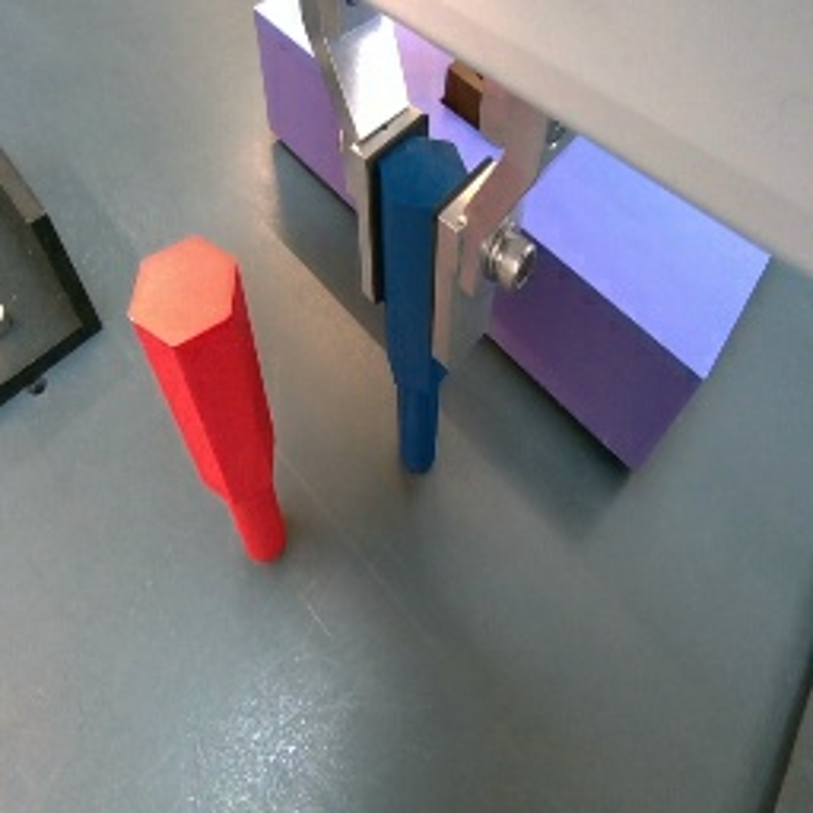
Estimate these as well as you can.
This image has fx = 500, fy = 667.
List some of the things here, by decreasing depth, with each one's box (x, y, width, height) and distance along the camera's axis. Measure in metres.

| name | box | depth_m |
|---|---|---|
| purple block | [254, 0, 515, 467] | 0.169 |
| red hexagonal peg | [130, 238, 156, 324] | 0.097 |

